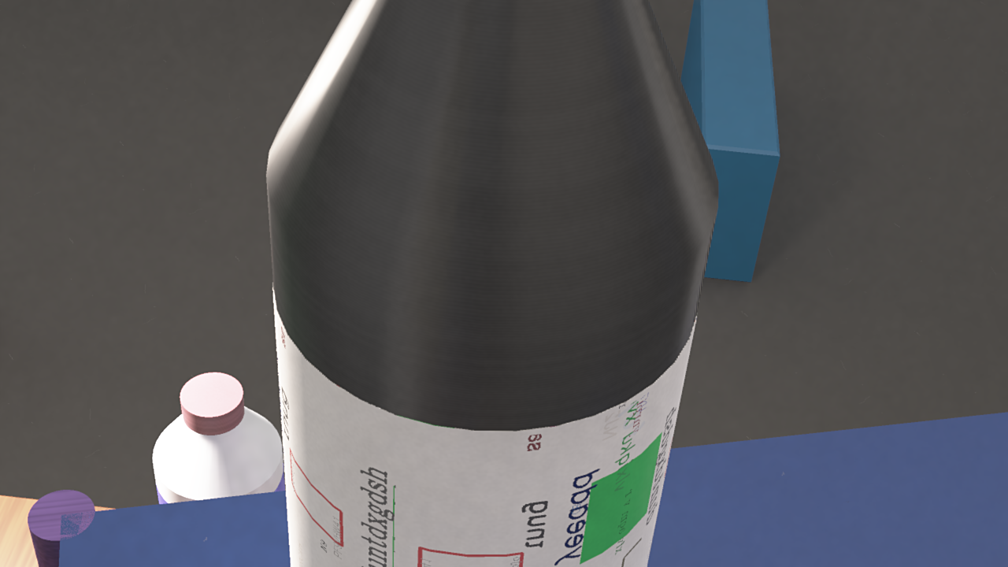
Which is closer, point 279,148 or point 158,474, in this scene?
point 279,148

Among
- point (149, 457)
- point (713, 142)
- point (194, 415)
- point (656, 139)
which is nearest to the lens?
point (656, 139)

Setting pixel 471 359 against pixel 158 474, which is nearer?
pixel 471 359

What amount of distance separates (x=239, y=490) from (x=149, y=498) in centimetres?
98.5

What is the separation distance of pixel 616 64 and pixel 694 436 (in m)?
1.597

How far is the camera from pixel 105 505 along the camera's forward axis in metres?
1.622

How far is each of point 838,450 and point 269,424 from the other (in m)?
0.403

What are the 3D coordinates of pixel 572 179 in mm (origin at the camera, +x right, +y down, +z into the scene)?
(9, -14, 189)

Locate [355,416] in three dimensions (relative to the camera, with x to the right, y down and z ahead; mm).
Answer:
(-22, 20, 213)

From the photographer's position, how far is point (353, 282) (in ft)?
0.642

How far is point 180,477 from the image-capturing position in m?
0.697

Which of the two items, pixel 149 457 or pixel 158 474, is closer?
pixel 158 474

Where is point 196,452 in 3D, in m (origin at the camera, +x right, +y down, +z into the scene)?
(-0.150, 0.082, 0.694)

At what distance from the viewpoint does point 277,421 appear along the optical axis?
68.27 inches

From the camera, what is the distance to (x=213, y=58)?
7.633 feet

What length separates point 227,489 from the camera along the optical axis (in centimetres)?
69.7

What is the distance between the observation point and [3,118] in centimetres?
216.9

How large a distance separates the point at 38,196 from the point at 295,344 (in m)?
1.927

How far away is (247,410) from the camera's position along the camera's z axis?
71.6 cm

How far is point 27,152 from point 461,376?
2044 millimetres

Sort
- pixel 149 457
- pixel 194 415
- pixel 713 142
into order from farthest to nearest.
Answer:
pixel 713 142
pixel 149 457
pixel 194 415

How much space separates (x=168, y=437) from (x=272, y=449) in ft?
0.169

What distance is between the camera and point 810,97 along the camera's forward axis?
2.343 meters
